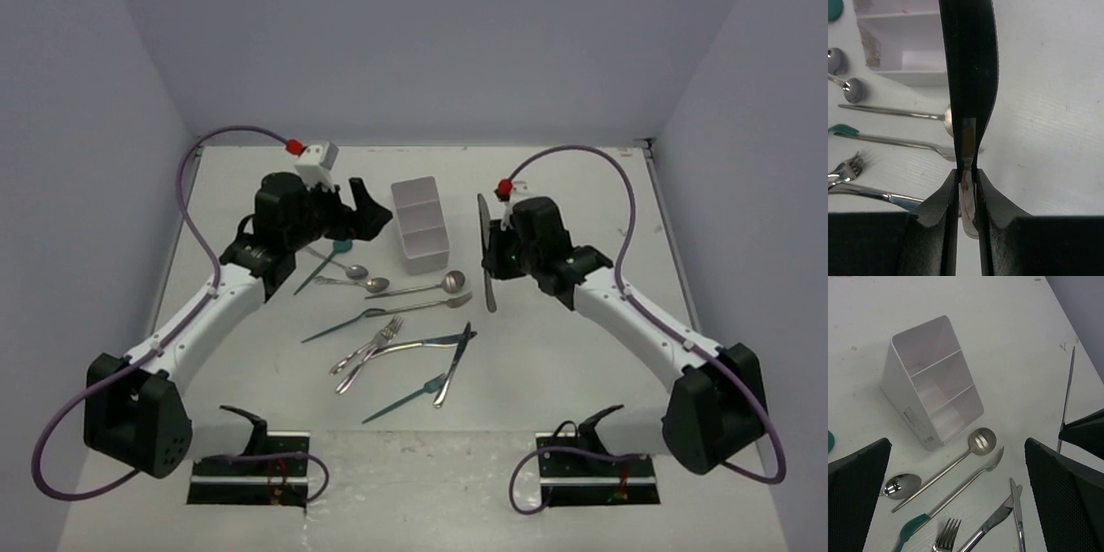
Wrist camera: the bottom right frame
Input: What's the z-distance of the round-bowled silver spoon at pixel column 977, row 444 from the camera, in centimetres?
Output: Roughly 40.4 cm.
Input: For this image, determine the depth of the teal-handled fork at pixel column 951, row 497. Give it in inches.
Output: 14.4 in, roughly.
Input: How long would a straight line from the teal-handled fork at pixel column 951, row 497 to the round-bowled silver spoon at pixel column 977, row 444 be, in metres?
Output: My estimate is 0.101 m.
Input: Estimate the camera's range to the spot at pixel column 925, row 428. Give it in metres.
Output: That's 0.321 m.
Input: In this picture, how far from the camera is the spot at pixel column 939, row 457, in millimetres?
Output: 379 mm from the camera.
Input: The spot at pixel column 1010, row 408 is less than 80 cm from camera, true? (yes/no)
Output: Yes
